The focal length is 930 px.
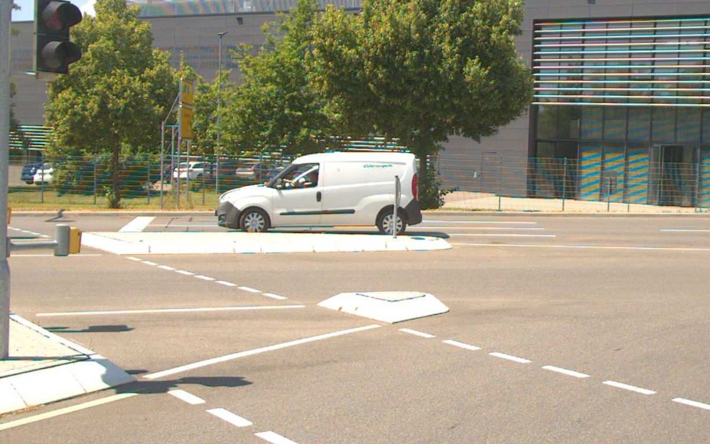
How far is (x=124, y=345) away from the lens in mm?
9064

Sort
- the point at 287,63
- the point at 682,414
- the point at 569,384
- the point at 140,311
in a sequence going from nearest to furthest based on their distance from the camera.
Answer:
the point at 682,414
the point at 569,384
the point at 140,311
the point at 287,63

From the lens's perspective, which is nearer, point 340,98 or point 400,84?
point 400,84

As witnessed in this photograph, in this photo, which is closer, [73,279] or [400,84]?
[73,279]

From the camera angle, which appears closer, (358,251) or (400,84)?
(358,251)

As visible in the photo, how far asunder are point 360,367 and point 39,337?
2.84 meters

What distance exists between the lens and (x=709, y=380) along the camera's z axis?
7774mm

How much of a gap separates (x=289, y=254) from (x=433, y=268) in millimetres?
3259

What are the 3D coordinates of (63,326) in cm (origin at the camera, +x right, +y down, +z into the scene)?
(-301, 103, 1007)

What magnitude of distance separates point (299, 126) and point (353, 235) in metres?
20.5

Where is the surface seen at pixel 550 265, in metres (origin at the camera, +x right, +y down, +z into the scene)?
(3.43, 0.74, 16.25)

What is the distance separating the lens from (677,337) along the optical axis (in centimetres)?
985

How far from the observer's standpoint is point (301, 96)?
130 ft

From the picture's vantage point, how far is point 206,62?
235ft

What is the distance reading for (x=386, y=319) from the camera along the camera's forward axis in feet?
34.6

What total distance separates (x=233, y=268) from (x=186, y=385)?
8057 mm

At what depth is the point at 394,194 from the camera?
2117 centimetres

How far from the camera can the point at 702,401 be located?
7.01 m

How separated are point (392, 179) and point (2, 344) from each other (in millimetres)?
14510

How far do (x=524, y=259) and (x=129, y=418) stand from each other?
11.9m

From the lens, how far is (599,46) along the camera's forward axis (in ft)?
171

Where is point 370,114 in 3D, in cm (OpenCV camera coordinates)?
(51, -336, 3054)

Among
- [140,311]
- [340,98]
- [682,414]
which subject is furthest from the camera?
[340,98]
